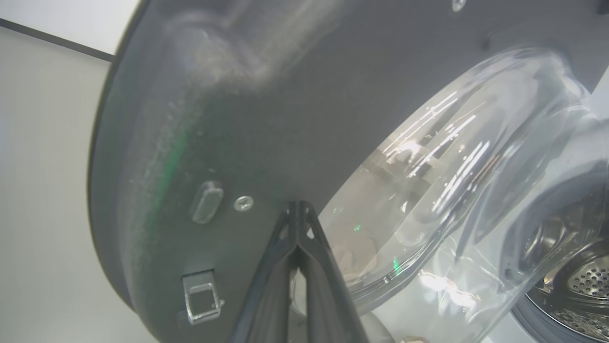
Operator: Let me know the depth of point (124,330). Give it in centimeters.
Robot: About 41.6 centimeters.
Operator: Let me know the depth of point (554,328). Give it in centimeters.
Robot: About 32.9 centimeters.
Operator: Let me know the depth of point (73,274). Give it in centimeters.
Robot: About 45.2 centimeters.
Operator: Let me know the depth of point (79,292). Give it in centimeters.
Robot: About 43.6 centimeters.
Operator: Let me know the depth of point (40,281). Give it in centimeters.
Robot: About 42.1 centimeters.
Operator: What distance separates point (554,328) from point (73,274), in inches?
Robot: About 33.5 inches.
